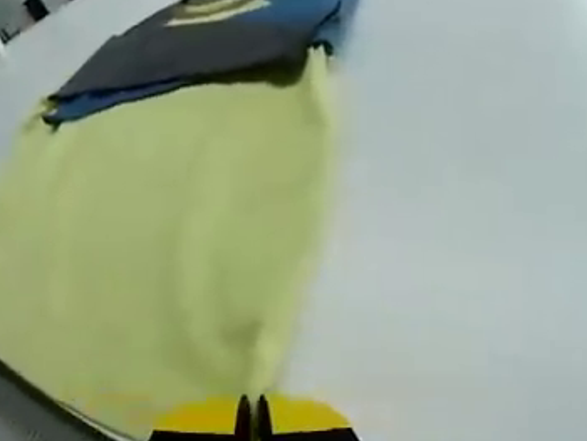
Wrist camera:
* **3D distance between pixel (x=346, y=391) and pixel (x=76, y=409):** 12.3 centimeters
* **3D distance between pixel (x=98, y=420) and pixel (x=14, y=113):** 50.4 centimeters
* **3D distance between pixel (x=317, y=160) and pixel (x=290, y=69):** 9.2 centimeters
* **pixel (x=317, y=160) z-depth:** 17.5 centimeters
